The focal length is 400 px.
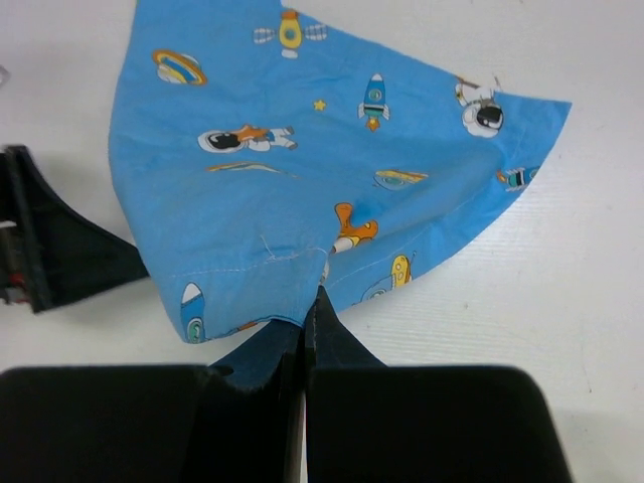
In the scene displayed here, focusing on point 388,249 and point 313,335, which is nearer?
point 313,335

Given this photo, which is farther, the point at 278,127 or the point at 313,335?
the point at 278,127

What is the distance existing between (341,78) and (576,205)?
236 millimetres

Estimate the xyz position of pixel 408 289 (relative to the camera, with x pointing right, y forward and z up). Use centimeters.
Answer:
(7.3, 34.4, -3.9)

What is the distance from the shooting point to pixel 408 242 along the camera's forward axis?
0.973ft

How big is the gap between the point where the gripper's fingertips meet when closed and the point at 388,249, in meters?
0.145

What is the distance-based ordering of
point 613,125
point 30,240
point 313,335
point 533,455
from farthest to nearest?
point 613,125, point 30,240, point 313,335, point 533,455

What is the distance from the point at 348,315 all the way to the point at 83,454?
1.046ft

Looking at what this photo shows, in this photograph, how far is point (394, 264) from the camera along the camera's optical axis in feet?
0.939

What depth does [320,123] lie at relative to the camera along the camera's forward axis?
344 millimetres

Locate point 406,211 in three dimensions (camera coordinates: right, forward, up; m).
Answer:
(0.061, 0.296, 0.024)

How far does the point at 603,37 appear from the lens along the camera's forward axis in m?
0.361

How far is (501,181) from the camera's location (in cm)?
33.8

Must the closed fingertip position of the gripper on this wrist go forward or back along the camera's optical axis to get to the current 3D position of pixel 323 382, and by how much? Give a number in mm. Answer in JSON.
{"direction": "back", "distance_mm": 116}

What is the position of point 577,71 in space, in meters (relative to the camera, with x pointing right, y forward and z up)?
(0.231, 0.359, 0.157)

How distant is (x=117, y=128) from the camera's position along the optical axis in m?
0.326

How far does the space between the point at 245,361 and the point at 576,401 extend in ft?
1.167

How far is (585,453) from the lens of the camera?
32.6 cm

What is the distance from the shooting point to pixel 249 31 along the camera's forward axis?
364 mm

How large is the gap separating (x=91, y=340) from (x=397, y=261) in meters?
0.278

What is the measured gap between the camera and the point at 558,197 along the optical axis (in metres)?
0.348

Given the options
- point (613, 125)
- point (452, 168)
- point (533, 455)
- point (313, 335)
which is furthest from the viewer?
point (613, 125)

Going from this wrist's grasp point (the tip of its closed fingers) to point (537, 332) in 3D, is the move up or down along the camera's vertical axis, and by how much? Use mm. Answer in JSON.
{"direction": "down", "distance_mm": 56}

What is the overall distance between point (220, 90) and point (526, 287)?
1.044 ft

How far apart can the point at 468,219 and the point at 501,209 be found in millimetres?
37

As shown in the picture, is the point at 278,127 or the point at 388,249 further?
the point at 278,127

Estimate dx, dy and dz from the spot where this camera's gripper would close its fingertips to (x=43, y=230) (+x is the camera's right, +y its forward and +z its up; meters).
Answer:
(-0.168, 0.094, 0.027)
